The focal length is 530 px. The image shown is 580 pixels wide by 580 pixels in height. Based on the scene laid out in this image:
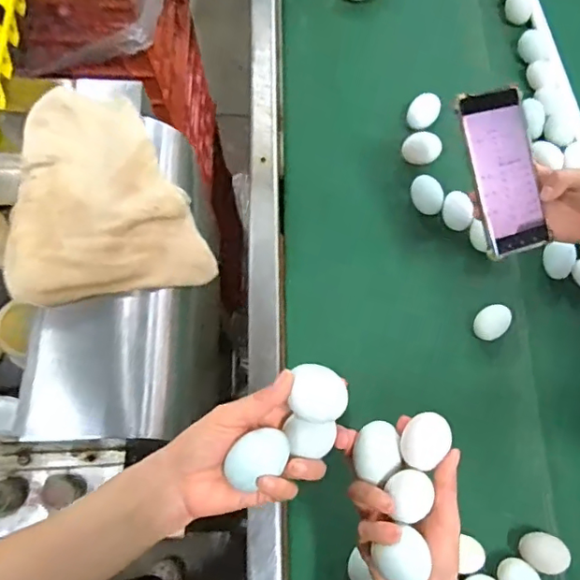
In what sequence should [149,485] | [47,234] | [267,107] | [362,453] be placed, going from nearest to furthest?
1. [149,485]
2. [362,453]
3. [47,234]
4. [267,107]

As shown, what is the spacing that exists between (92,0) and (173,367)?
52.4cm

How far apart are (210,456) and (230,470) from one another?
18mm

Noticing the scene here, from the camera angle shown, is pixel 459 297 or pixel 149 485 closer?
pixel 149 485

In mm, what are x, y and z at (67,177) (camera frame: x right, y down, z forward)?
(-188, -92, 525)

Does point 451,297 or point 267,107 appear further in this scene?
point 267,107

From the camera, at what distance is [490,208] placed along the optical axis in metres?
0.553

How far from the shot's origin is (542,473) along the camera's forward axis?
0.605 metres

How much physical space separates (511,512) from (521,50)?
2.438ft

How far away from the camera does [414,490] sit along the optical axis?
0.410 metres

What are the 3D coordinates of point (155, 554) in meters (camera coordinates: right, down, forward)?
(-0.322, 0.648, 1.285)

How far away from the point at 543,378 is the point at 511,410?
6.3cm

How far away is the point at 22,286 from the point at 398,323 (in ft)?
1.337

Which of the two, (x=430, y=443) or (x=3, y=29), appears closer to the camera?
(x=430, y=443)

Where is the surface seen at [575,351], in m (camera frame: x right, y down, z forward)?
(0.384, 0.082, 0.661)

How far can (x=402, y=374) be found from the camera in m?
0.674

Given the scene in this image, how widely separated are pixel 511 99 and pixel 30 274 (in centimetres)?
49.1

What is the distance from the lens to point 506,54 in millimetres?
911

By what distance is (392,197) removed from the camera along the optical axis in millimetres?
764

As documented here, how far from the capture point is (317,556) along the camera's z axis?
0.567m

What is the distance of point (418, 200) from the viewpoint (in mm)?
756

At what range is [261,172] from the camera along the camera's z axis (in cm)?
79.1

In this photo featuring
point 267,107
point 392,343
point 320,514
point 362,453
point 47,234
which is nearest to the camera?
point 362,453
